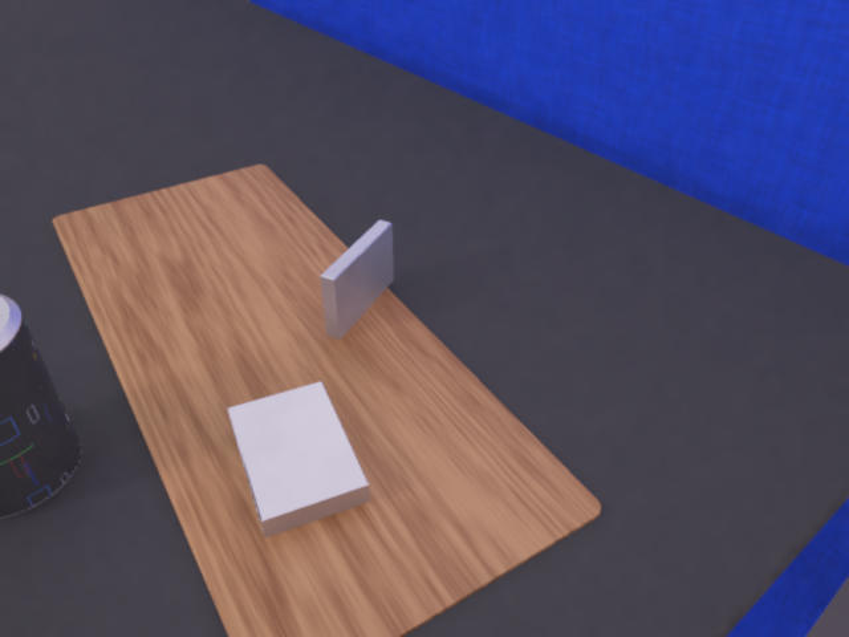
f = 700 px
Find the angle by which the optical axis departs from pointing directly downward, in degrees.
51
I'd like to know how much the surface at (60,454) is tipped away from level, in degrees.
90
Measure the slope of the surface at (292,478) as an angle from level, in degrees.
0
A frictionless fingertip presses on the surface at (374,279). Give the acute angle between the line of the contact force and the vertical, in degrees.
90
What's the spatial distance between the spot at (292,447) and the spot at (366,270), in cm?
16
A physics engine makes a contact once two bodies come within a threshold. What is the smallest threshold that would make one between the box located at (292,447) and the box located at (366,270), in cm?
6
